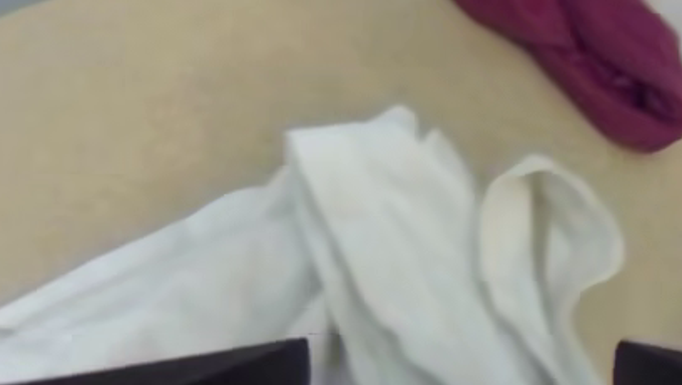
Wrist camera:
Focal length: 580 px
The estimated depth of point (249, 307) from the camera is 245mm.
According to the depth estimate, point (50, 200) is 243mm from the camera.
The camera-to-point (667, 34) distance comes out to 356mm.
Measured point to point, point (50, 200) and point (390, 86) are 199mm apart.
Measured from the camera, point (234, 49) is 317mm away.
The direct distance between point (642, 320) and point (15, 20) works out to 406mm.
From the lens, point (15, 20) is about 285mm away.
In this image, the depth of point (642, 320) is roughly 300mm.
